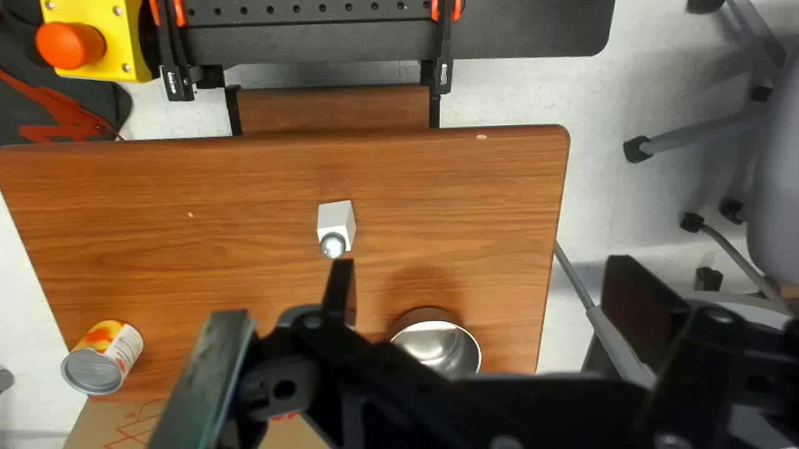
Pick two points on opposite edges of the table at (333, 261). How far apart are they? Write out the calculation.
Actual size ~ 58.4 cm
Edge pixels: (37, 275), (551, 252)
Apparent size = sqrt((551 - 37)**2 + (275 - 252)**2) = 515 px
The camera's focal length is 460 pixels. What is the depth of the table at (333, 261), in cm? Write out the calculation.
Distance = focal length * actual size / apparent size = 460 * 58.4 / 515 = 52.2 cm
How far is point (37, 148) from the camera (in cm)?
45.8
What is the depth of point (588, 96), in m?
1.263
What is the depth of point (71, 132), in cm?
112.3
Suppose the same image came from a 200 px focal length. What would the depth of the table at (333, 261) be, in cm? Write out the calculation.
Distance = focal length * actual size / apparent size = 200 * 58.4 / 515 = 22.7 cm
